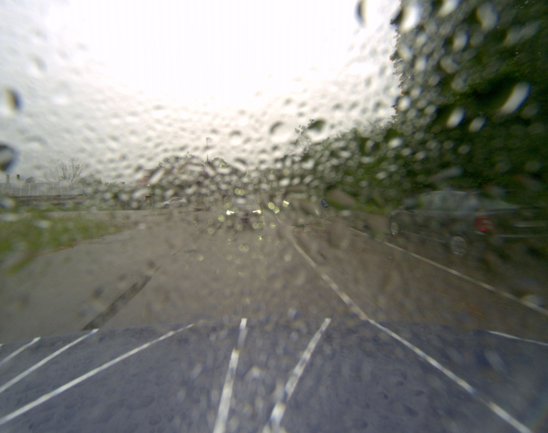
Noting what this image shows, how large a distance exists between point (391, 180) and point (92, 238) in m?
16.1

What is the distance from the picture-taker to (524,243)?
4381 mm

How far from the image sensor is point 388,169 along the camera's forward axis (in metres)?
16.2

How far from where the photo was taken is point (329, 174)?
85.0 ft

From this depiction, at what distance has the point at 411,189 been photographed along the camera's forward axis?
48.9ft

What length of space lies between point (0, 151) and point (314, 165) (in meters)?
29.3

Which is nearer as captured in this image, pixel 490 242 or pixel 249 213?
pixel 490 242

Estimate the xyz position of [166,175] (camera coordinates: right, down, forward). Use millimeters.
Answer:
(-17387, -6576, 37610)

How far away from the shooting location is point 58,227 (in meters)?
8.57

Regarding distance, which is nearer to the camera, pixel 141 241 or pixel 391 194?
pixel 141 241

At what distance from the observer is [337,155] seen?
26256 mm

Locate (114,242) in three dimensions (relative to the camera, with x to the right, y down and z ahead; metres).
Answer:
(-5.55, 0.90, 8.10)

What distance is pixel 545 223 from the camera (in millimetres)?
4689

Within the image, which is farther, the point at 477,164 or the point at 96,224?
the point at 477,164

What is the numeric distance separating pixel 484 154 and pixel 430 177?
7.03 feet

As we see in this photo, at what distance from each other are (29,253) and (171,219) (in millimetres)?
9820

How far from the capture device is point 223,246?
7.83 m

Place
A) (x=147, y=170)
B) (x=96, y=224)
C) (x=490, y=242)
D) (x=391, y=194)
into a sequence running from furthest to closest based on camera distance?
(x=147, y=170), (x=391, y=194), (x=96, y=224), (x=490, y=242)

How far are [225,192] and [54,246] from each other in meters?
42.7

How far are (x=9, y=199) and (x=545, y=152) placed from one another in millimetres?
43270

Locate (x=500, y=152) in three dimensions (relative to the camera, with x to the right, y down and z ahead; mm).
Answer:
(8910, -2595, 10853)

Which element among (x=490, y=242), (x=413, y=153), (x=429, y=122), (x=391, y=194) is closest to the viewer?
(x=490, y=242)

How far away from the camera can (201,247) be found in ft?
25.3
